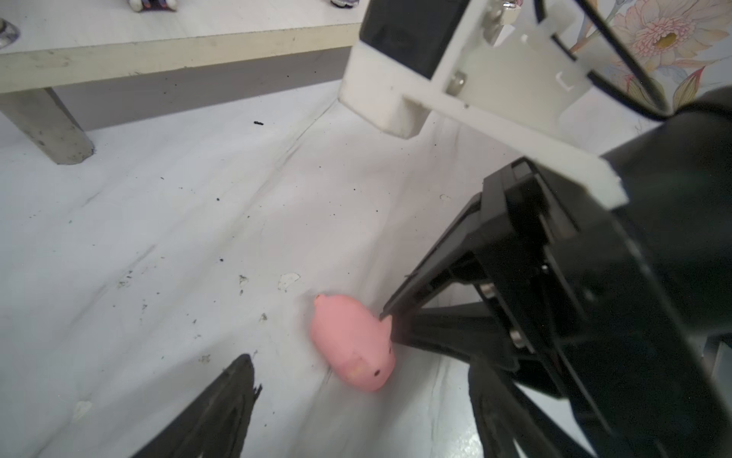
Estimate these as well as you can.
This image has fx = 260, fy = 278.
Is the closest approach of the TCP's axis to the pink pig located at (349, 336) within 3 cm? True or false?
true
